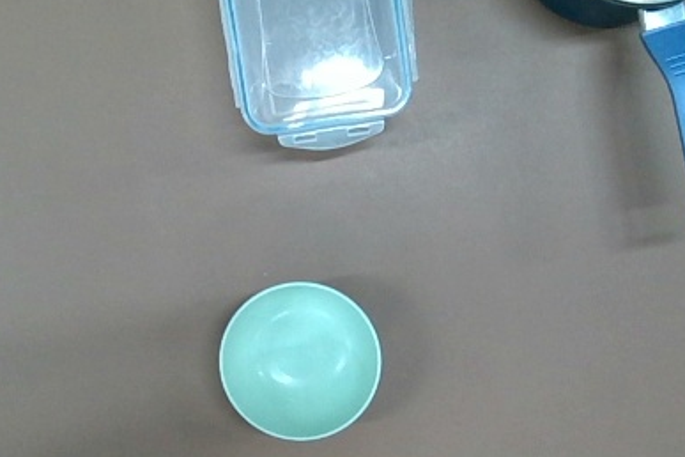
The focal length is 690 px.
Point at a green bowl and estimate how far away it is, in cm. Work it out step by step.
Pixel: (301, 351)
Edge pixels: (220, 361), (381, 361)
Size in pixels = 381 − 220 = 161 px
Physical size ≈ 13.8 cm
Distance = focal length × physical size ÷ size in pixels = 690 × 13.8 ÷ 161 = 59.1 cm
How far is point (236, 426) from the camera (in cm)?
62.7
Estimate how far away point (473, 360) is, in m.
0.615
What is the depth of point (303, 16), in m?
0.519
